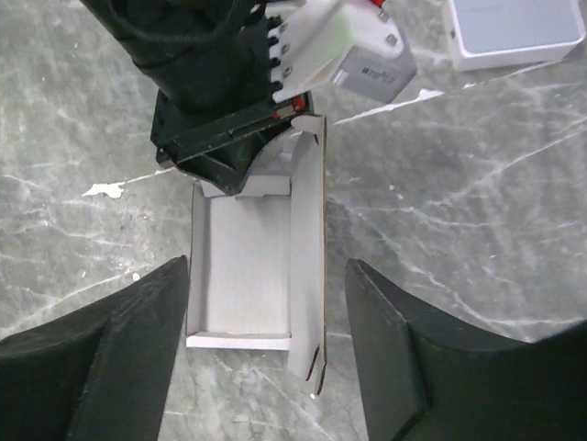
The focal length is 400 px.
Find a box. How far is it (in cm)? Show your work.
Position in the image: (503, 32)
Edges: (448, 35), (585, 35)
Size in pixels = 585 - 448 = 137 px
Actual size ≈ 11.1 cm
Depth = focal length × actual size / size in pixels = 400 × 11.1 / 137 = 32.4 cm
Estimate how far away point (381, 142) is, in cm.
34.5
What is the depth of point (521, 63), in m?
0.350
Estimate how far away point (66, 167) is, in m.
0.357
